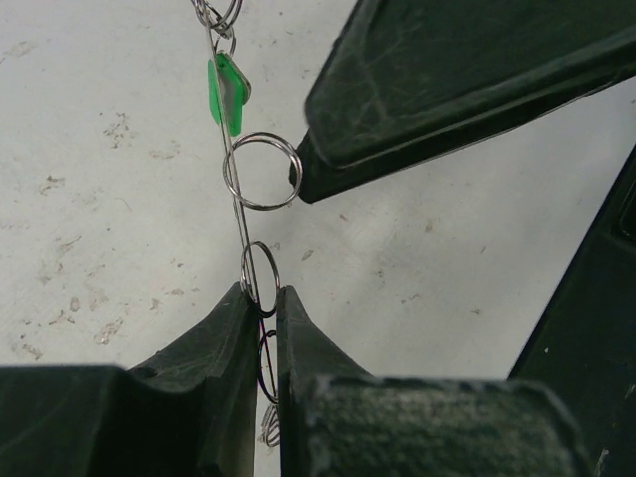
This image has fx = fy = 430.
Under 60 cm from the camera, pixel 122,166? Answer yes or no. Yes
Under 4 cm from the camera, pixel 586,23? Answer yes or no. No
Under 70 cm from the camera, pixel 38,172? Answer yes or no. Yes
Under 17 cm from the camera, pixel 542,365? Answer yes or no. No
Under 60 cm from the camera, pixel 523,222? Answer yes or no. Yes
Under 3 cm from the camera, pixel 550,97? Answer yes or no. No
